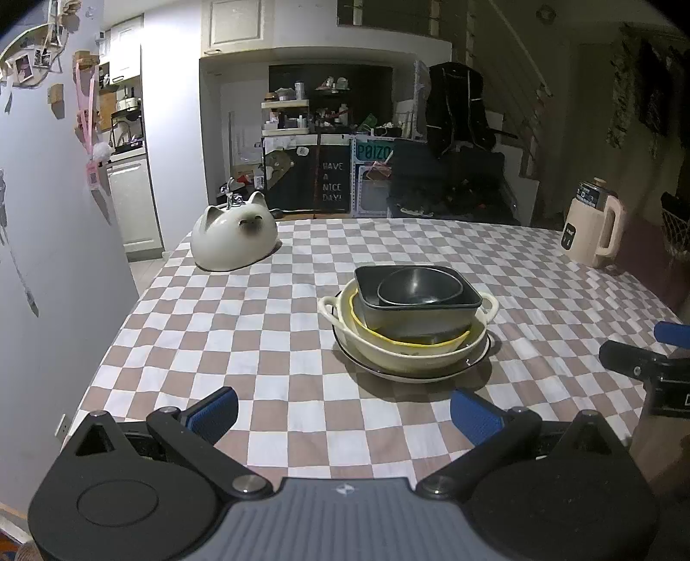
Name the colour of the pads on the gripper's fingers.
Blue.
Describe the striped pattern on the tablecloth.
The tablecloth isn't striped; it has a checkered pattern.
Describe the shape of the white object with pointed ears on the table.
It is a rounded dome shaped like a cat's head, with pointed ears on top.
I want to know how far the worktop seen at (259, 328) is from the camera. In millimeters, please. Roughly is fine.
429 millimeters
